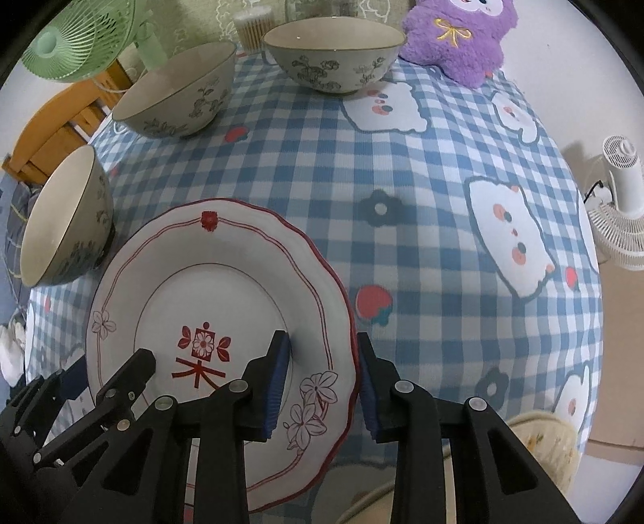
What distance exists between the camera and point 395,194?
0.160 metres

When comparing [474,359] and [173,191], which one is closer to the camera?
[474,359]

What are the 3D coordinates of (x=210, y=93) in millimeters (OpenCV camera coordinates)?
(-86, -144, 141)

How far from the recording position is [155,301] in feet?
0.450

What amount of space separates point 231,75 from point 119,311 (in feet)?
0.669

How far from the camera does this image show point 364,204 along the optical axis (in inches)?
6.26

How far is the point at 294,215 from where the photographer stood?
160 mm

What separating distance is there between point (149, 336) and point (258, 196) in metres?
0.122

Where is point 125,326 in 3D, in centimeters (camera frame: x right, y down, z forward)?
(-12.9, 3.3, 12.5)

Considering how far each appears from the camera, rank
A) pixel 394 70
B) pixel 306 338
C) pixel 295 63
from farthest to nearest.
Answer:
pixel 394 70 > pixel 295 63 > pixel 306 338

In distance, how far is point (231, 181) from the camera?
0.564 feet

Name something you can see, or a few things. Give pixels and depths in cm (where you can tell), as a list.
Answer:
- white fan (620, 201)
- white plate (209, 274): 14.0 cm
- purple plush toy (459, 36)
- green fan (81, 36)

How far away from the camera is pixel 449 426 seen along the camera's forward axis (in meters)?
0.062

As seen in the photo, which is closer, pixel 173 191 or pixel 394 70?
pixel 173 191

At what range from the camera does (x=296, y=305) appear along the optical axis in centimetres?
12.4

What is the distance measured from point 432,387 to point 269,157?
19.6 cm

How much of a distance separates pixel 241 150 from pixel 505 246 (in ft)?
0.727

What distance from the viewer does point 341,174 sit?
0.167 m
